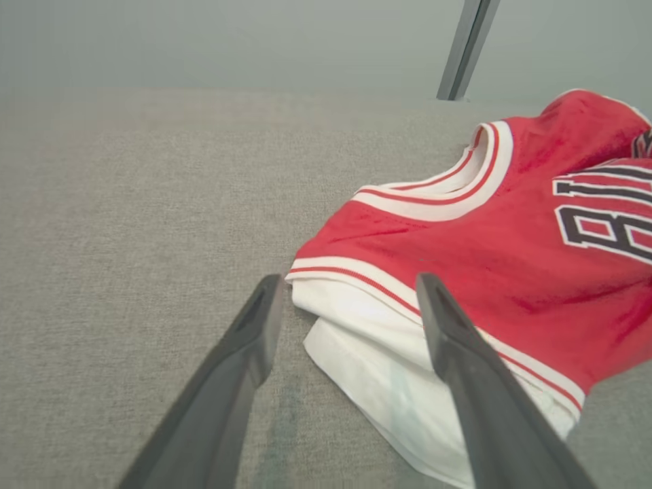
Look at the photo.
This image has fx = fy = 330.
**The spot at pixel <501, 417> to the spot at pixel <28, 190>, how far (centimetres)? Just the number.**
30.8

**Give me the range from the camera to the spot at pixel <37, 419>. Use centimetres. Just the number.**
14.6

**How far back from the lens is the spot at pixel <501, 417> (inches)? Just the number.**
2.2

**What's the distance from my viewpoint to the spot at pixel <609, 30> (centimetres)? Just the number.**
59.5

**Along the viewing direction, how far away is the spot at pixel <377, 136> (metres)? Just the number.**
0.306

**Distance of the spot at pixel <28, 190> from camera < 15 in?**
yes

